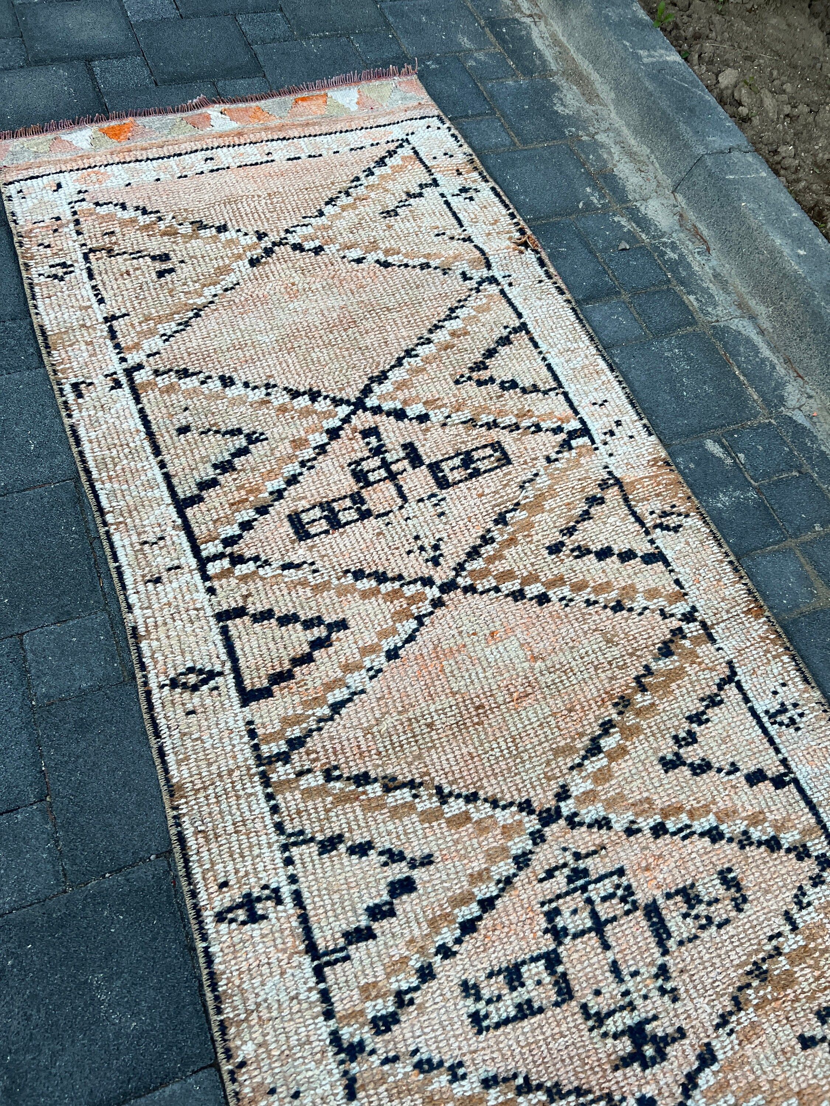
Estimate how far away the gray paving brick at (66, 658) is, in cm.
205.9
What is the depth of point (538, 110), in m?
3.379
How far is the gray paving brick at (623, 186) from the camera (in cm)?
319.9
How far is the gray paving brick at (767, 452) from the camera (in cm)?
259.2
